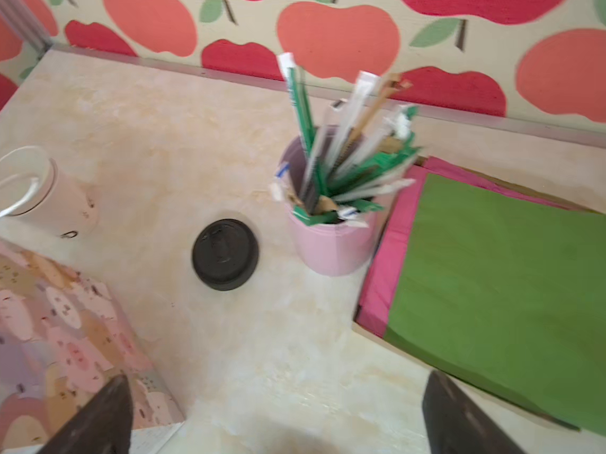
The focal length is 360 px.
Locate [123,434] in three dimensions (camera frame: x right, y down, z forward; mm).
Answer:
(-47, 50, 94)

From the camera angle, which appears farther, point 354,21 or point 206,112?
point 206,112

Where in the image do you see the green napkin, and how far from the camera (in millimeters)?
(501, 293), 394 millimeters

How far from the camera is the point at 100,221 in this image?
0.524 m

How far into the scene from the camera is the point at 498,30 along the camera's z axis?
0.429 meters

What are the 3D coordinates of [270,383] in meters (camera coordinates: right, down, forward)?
(-0.039, 0.167, 0.427)

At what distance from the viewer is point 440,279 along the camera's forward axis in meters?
0.406

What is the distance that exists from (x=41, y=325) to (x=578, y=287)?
493 millimetres

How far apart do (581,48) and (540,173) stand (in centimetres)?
14.3

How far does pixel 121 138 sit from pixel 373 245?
0.452 meters

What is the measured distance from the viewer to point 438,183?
0.447 meters

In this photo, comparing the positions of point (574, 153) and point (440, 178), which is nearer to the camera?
point (440, 178)

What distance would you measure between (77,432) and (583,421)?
413 mm

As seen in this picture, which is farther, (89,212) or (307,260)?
(89,212)

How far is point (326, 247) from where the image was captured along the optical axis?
1.228 feet

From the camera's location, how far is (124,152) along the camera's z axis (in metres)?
0.569

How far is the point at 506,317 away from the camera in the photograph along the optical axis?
38.2cm

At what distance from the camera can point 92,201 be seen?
535mm
